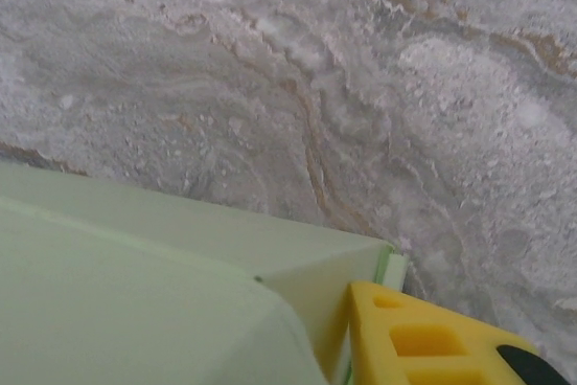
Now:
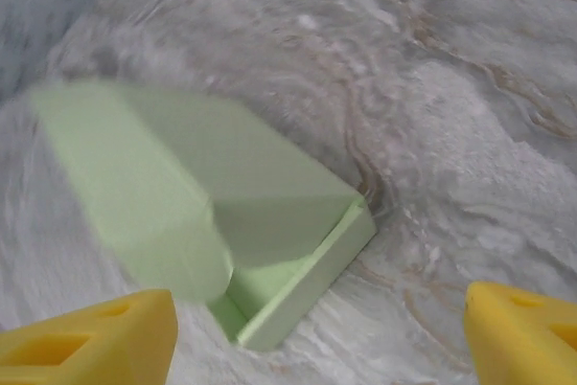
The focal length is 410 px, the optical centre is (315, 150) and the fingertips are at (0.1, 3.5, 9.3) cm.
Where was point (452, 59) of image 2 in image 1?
[462, 30]
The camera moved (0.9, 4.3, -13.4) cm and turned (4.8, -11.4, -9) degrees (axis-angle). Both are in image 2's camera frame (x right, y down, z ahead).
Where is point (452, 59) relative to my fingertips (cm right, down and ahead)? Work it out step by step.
In image 1: (462, 30)
Lens distortion: small
With the camera's turn undone = (462, 30) rotated by (-4.8, 11.4, 9) degrees = (575, 89)
Parallax in x = 575 − 452 = 123 px
Pixels from centre = 575 − 315 = 260 px
Depth = (focal length × move right − pixels from centre × move ahead) ÷ parallax = (410 × 0.9 − 260 × (-13.4)) ÷ 123 = (369 − (-3484)) ÷ 123 = 3853 ÷ 123 = 31.3 cm
Right of the camera = (x − centre x) × depth ÷ focal length = (452 − 315) × 31.3 ÷ 410 = 10.5 cm
Down from the camera = (y − centre y) × depth ÷ focal length = (59 − 150) × 31.3 ÷ 410 = -6.9 cm
From the fingertips = (right, down, depth) − fingertips = (10.5, -6.9, 31.3) − (0.1, 3.5, 9.3) = (10.4, -10.4, 22.0) cm
Between the fingers? no
